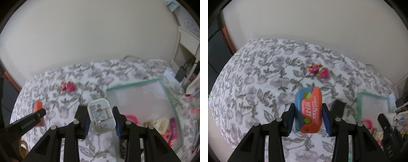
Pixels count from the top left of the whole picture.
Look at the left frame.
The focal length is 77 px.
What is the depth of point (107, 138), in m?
0.20
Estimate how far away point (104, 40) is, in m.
0.36
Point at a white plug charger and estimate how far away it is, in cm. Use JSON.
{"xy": [101, 115], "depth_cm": 8.6}
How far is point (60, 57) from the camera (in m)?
0.45
